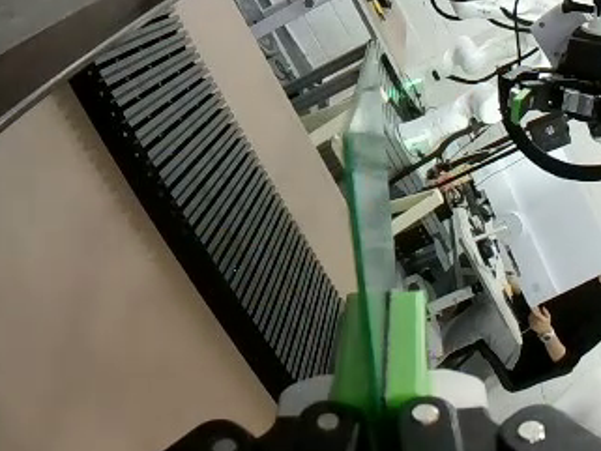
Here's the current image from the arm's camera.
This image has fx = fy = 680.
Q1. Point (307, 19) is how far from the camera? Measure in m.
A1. about 3.632m

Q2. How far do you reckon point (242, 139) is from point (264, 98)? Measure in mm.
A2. about 158mm

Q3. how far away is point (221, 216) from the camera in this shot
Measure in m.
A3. about 0.517m

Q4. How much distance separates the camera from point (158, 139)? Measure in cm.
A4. about 47.3cm

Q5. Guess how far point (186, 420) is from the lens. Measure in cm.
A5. about 40.5cm

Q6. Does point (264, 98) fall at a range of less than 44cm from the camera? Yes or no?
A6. no

